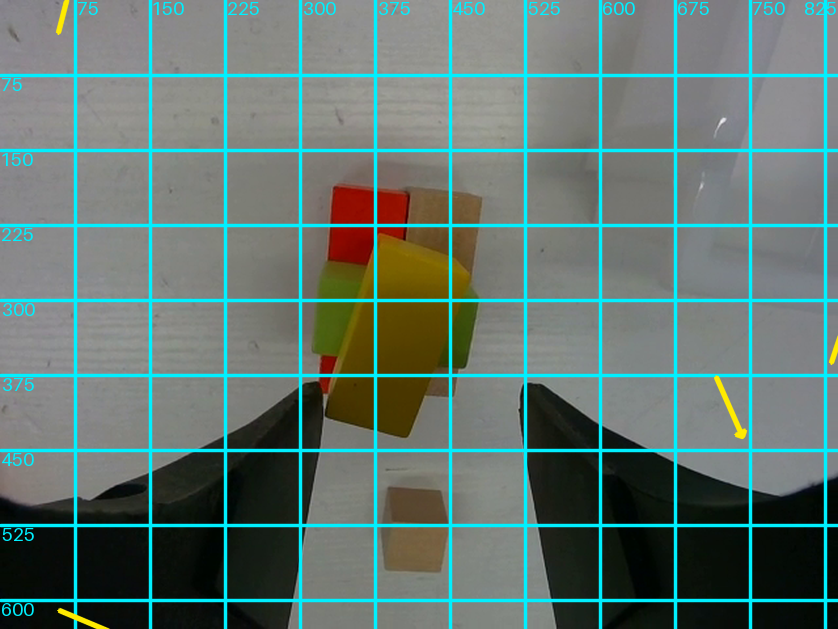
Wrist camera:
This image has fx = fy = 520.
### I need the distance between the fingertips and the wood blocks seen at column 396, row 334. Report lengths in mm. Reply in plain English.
20 millimetres.

